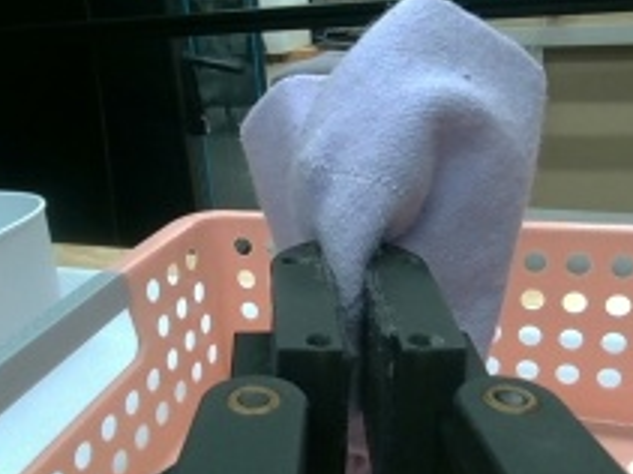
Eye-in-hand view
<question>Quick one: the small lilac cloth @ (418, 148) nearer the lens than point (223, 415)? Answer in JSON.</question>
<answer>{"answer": false}</answer>
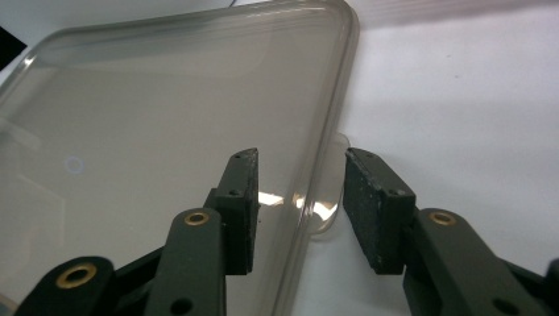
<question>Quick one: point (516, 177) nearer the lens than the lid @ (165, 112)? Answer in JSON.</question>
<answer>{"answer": true}</answer>
